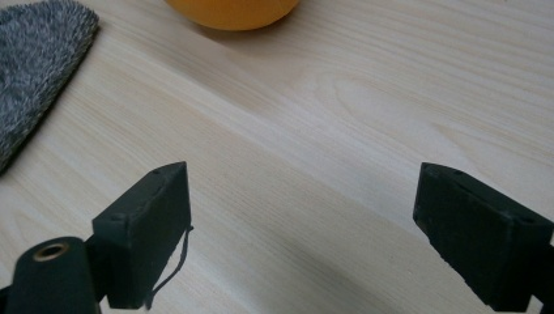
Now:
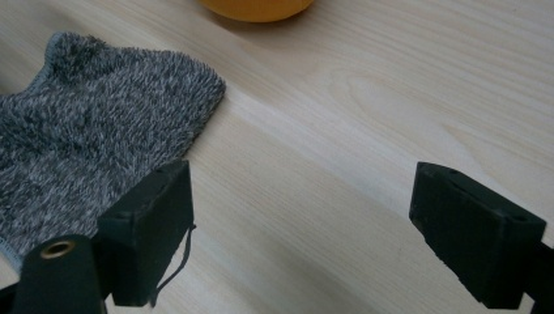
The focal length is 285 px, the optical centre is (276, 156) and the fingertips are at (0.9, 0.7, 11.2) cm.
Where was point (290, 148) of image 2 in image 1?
[277, 156]
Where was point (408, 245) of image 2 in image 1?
[400, 252]
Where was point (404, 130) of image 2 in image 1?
[393, 131]
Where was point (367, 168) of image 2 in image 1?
[356, 173]
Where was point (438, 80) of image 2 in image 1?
[427, 78]
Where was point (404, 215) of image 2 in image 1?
[396, 221]
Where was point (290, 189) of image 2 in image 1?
[277, 198]
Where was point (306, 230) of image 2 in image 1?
[294, 241]
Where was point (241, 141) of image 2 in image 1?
[227, 152]
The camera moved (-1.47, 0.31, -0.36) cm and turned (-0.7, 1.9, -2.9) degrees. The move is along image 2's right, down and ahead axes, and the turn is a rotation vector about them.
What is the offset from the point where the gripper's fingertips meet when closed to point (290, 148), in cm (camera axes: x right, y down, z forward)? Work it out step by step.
In image 1: (277, 156)
Lens distortion: small
Corrected for the turn = (277, 156) rotated by (0.7, -1.9, 2.9) degrees = (268, 152)
Shift in x = 268 - 290 = -22 px
Pixels from centre = 268 - 276 = -8 px
Depth = (focal length × move right - pixels from centre × move ahead) / shift = (285 × (-1.47) - (-8) × (-0.36)) / (-22) = (-418.95 - 2.88) / (-22) = -421.83 / (-22) = 19.2 cm
Right of the camera = (x - centre x) × depth / focal length = (290 - 276) × 19.2 / 285 = 0.9 cm
Down from the camera = (y - centre y) × depth / focal length = (148 - 156) × 19.2 / 285 = -0.5 cm
Offset = (right, down, depth) - fingertips = (0.9, -0.5, 19.2) - (0.9, 0.7, 11.2) = (0.0, -1.2, 8.0) cm
Would the fingertips close on that exact spot? no
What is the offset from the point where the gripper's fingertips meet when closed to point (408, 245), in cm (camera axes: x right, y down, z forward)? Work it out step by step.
In image 1: (400, 252)
Lens distortion: small
Corrected for the turn = (400, 252) rotated by (0.7, -1.9, 2.9) degrees = (384, 253)
Shift in x = 384 - 408 = -24 px
Pixels from centre = 384 - 276 = 108 px
Depth = (focal length × move right - pixels from centre × move ahead) / shift = (285 × (-1.47) - 108 × (-0.36)) / (-24) = (-418.95 - (-38.88)) / (-24) = -380.07 / (-24) = 15.8 cm
Right of the camera = (x - centre x) × depth / focal length = (408 - 276) × 15.8 / 285 = 7.3 cm
Down from the camera = (y - centre y) × depth / focal length = (245 - 156) × 15.8 / 285 = 4.9 cm
Offset = (right, down, depth) - fingertips = (7.3, 4.9, 15.8) - (0.9, 0.7, 11.2) = (6.4, 4.2, 4.6) cm
Would the fingertips close on that exact spot? no
